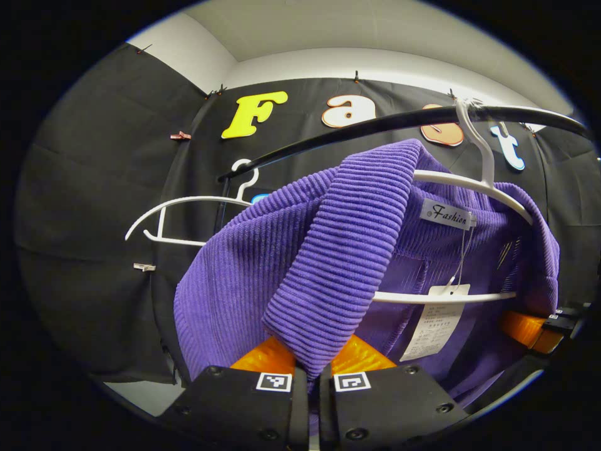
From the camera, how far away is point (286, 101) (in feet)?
2.525

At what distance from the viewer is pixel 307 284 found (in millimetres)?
73

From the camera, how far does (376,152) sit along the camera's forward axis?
82 mm

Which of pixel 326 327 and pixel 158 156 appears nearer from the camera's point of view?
pixel 326 327

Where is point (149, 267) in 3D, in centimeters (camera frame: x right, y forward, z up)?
(-76.2, 77.9, -23.6)

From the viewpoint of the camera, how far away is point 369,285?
0.065 meters

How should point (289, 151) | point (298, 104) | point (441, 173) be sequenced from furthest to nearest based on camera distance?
1. point (298, 104)
2. point (289, 151)
3. point (441, 173)

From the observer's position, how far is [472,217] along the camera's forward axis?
8.9 cm

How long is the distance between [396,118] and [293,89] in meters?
0.916

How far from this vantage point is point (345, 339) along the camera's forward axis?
0.064m

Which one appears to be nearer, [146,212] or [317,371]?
[317,371]

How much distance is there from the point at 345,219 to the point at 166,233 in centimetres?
106.2

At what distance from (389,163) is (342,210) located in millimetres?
31

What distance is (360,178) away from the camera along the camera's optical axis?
0.077 m

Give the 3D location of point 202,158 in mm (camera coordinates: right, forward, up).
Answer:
(-482, 845, 372)

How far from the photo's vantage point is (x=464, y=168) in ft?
1.732

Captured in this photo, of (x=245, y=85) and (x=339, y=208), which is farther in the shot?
(x=245, y=85)

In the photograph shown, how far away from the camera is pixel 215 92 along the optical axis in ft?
3.041

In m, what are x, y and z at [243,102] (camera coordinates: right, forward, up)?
(-0.305, 0.832, 0.729)

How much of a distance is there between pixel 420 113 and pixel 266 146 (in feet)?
2.357

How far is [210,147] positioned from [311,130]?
0.498 meters

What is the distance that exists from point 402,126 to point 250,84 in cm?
115.7

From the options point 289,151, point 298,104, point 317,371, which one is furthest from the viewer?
point 298,104
